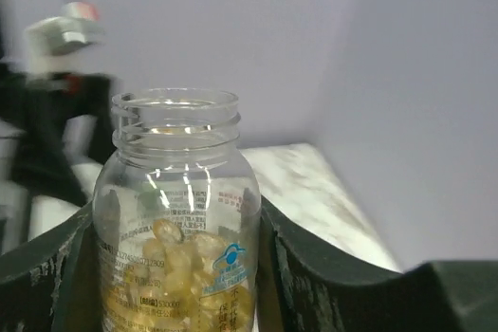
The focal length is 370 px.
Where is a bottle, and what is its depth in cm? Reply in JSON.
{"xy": [175, 273], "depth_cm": 9.5}
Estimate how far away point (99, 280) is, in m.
0.11
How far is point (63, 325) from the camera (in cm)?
8.5
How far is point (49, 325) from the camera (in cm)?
7.8
